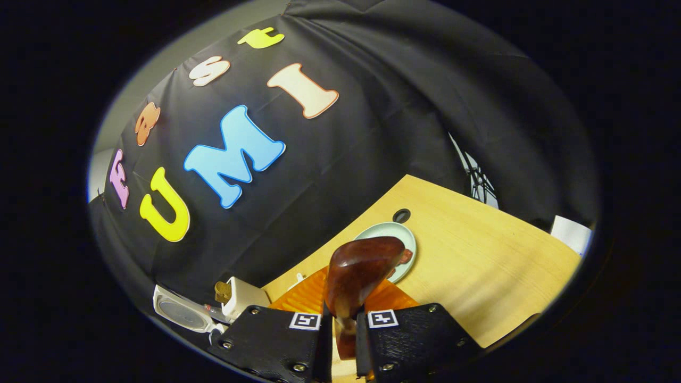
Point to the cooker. cooker not found
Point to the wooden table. (479, 266)
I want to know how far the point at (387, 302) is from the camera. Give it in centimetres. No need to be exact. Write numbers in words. eight centimetres
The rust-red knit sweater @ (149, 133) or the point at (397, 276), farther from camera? no rust-red knit sweater in this image
